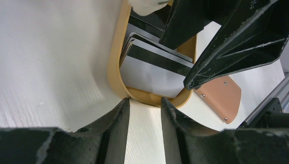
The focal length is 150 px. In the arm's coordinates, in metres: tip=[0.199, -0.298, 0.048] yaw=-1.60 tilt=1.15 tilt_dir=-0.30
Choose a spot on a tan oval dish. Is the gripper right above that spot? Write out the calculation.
Tan oval dish: at (114, 68)
Going straight down, the gripper lands at: (143, 101)
Error right in the image ≈ -0.032 m
Error up in the image ≈ 0.030 m
Image right, in the arm's axes = (cos(yaw), sin(yaw)) = (cos(-1.60), sin(-1.60)) = (-0.029, -1.000)
Image up, in the arm's axes = (-sin(yaw), cos(yaw)) = (1.000, -0.029)
Move = error right · image right + error up · image up = -0.032 · (-0.029, -1.000) + 0.030 · (1.000, -0.029) = (0.031, 0.031) m
Goal = tip + move = (0.199, -0.298) + (0.031, 0.031) = (0.230, -0.267) m
Distance to move = √(0.031² + 0.031²) = 0.044 m
Lined up (within 0.02 m)? 0.044 ≥ 0.02, so no
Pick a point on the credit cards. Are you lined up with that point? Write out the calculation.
Credit cards: at (153, 73)
Going straight down, the gripper lands at: (143, 101)
Error right in the image ≈ 0.015 m
Error up in the image ≈ 0.031 m
Image right, in the arm's axes = (cos(yaw), sin(yaw)) = (cos(-1.60), sin(-1.60)) = (-0.029, -1.000)
Image up, in the arm's axes = (-sin(yaw), cos(yaw)) = (1.000, -0.029)
Move = error right · image right + error up · image up = 0.015 · (-0.029, -1.000) + 0.031 · (1.000, -0.029) = (0.031, -0.016) m
Goal = tip + move = (0.199, -0.298) + (0.031, -0.016) = (0.230, -0.314) m
Distance to move = √(0.031² + (-0.016)²) = 0.035 m
Lined up (within 0.02 m)? 0.035 ≥ 0.02, so no
